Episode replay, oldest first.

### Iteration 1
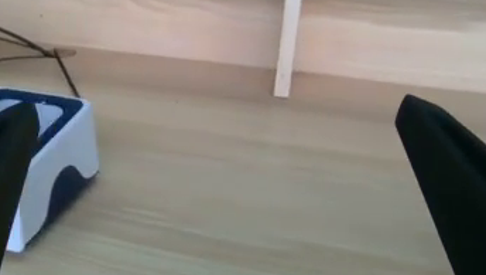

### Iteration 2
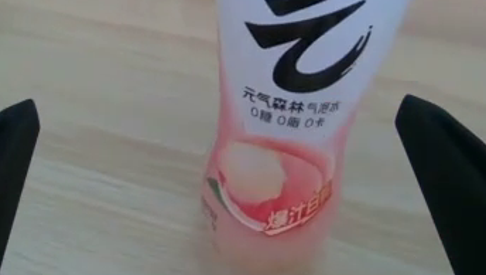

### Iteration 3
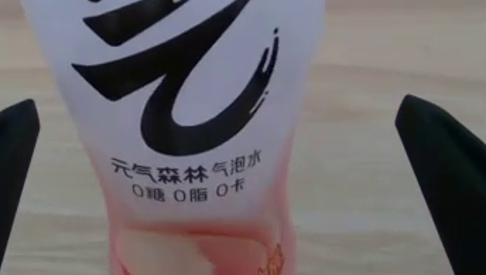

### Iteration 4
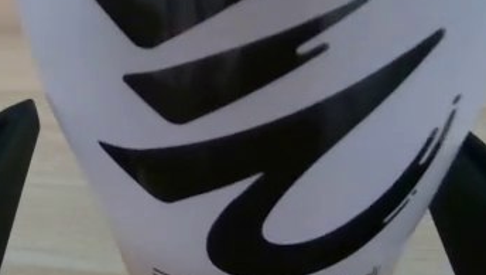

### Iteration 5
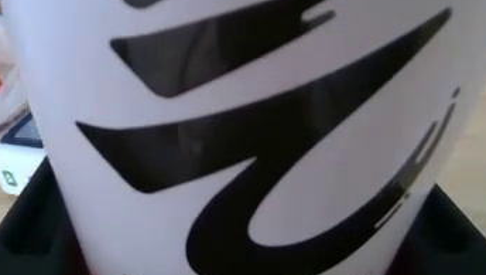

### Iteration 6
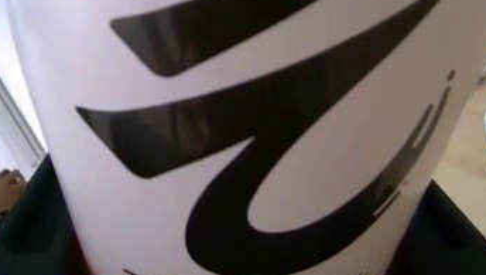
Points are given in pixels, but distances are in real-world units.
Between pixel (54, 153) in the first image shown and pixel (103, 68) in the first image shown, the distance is 31 centimeters.
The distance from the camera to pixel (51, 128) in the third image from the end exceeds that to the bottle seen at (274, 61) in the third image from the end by 21 centimeters.
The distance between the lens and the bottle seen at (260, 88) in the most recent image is 5 centimeters.
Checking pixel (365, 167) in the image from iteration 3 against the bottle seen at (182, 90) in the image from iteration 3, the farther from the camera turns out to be pixel (365, 167) in the image from iteration 3.
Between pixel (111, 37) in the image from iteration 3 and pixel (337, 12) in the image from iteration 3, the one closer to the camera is pixel (111, 37) in the image from iteration 3.
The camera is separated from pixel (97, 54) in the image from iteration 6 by 5 centimeters.
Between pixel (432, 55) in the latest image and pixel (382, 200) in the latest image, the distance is 2 centimeters.
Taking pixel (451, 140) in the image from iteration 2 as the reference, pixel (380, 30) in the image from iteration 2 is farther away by 4 centimeters.
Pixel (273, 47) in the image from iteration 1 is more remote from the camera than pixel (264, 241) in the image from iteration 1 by 30 centimeters.
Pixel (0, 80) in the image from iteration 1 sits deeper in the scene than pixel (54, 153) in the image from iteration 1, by 23 centimeters.
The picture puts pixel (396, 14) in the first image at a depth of 55 centimeters.
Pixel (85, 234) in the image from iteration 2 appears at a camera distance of 22 centimeters.
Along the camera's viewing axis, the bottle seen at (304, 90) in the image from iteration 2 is 16 centimeters out.
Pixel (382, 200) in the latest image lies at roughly 7 centimeters from the camera.
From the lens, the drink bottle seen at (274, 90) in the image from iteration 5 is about 5 centimeters away.
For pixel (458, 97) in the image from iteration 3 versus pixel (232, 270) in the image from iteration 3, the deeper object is pixel (458, 97) in the image from iteration 3.
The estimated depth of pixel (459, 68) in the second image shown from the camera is 37 centimeters.
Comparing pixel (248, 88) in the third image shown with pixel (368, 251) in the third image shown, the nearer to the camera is pixel (248, 88) in the third image shown.
